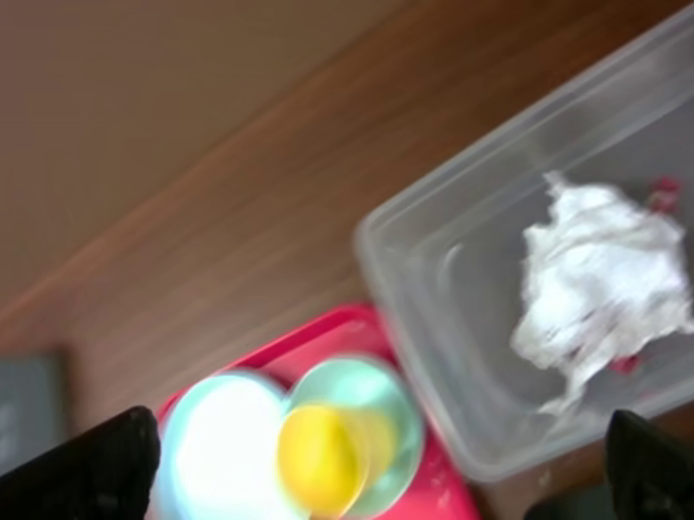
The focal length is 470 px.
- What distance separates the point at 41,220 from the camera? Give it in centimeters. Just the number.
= 57.8
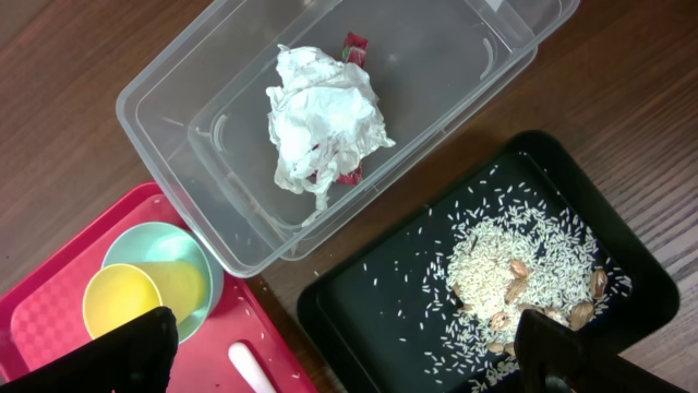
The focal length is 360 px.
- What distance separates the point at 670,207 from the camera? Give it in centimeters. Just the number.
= 31.2
